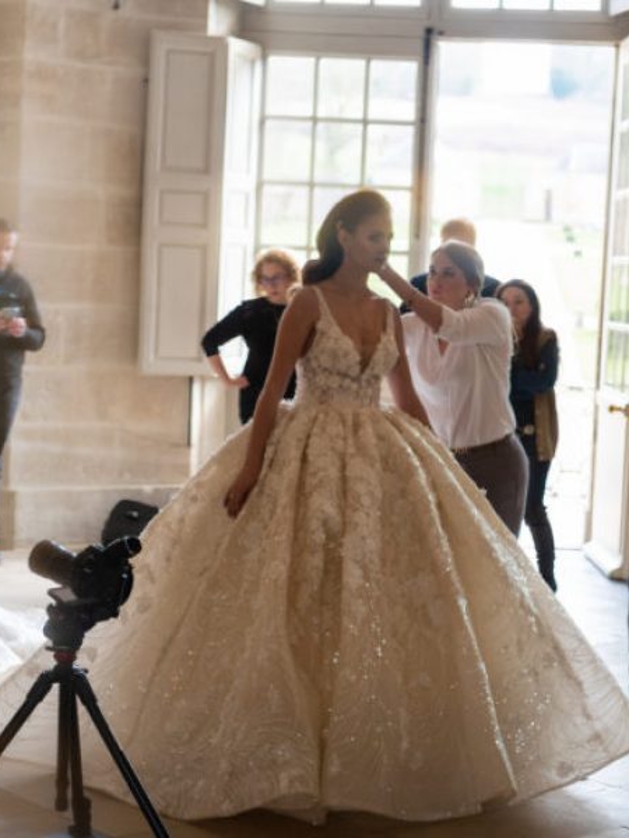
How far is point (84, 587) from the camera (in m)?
2.791
